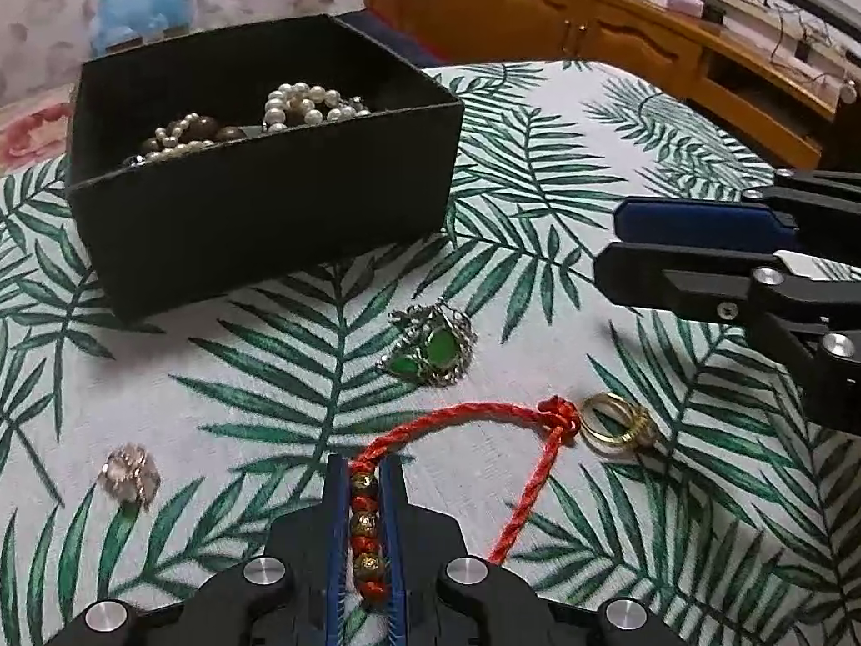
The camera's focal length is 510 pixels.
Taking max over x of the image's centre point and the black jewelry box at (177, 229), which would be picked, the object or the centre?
the centre
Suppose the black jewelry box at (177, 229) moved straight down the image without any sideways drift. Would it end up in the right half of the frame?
no
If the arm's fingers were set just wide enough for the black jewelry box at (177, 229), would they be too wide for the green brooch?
yes
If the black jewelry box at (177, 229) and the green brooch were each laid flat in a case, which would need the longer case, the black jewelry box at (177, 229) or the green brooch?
the black jewelry box
